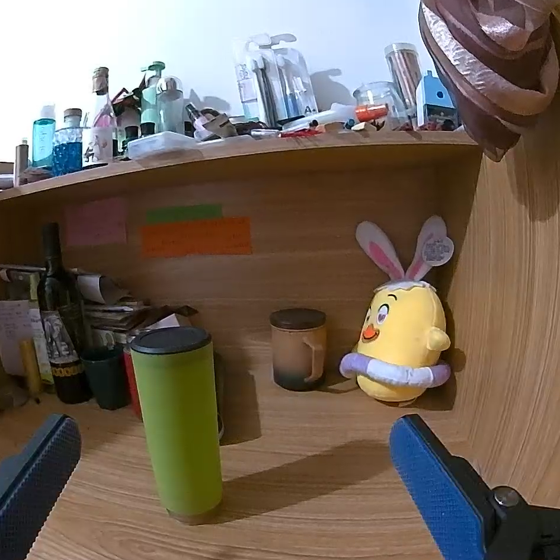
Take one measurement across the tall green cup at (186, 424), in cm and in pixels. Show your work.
True size: about 6.0 cm
Endpoints: (145, 429), (217, 422)
Size in the image = sqrt((217 - 145)^2 + (429 - 422)^2) = 72 px
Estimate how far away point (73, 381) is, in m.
0.556
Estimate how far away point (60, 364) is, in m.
0.543
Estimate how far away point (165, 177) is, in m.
0.506
